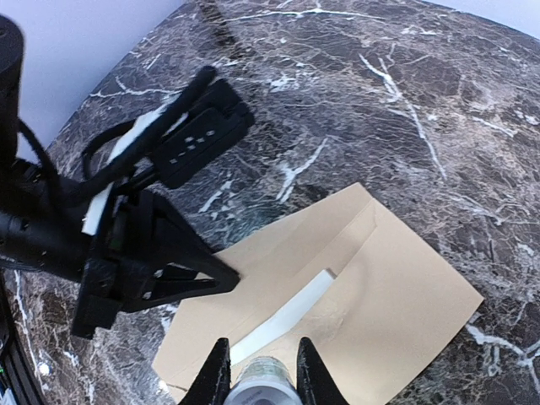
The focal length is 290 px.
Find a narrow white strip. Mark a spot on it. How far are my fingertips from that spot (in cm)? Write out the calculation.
Where the fingertips would meet: at (263, 349), depth ≈ 9.4 cm
Narrow white strip: at (295, 310), depth ≈ 18.7 cm
Forward = object depth − fingertip depth = 18.7 − 9.4 = 9.3 cm
Right of the fingertips ≈ 2.3 cm
Down from the fingertips ≈ 2.1 cm
Straight-line distance = √(forward² + right² + down²) = √(9.3² + 2.3² + 2.1²) = 9.8 cm
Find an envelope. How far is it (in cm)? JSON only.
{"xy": [396, 303], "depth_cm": 16.7}
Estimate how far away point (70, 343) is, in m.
0.239
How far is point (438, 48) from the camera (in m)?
0.249
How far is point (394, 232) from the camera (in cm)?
18.9
